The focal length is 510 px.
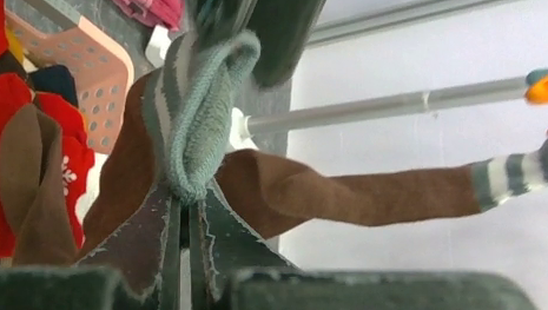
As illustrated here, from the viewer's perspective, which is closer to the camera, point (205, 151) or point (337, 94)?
point (205, 151)

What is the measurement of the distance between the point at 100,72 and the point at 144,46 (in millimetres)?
160

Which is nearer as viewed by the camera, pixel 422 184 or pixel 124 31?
pixel 422 184

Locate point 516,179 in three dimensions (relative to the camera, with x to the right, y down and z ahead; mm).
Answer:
(132, 13, 307)

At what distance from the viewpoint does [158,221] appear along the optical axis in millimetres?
98

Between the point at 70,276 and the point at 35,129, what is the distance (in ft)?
0.810

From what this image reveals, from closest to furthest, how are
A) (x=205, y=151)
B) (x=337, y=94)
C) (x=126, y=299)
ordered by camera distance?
(x=126, y=299)
(x=205, y=151)
(x=337, y=94)

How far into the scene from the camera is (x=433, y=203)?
0.325 meters

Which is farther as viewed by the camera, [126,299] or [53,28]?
[53,28]

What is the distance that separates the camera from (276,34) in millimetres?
184

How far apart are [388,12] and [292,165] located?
643 millimetres

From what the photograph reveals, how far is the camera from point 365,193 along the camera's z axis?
35.2 centimetres

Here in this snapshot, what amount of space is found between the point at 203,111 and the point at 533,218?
69.0 cm

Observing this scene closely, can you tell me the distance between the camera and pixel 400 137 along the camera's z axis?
2.771 feet

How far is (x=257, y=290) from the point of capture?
0.111ft

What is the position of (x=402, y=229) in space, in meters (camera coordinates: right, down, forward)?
(0.179, 0.105, 0.777)

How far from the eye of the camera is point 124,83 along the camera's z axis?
389mm

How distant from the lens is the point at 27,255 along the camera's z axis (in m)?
0.232

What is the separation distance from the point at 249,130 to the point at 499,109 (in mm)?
391

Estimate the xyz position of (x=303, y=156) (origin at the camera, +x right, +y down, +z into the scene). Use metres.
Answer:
(0.047, 0.001, 0.897)

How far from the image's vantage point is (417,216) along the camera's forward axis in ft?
1.053

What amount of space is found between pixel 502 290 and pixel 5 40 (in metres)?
0.340

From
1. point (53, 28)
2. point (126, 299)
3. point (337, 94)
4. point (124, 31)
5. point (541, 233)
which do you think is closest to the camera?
point (126, 299)
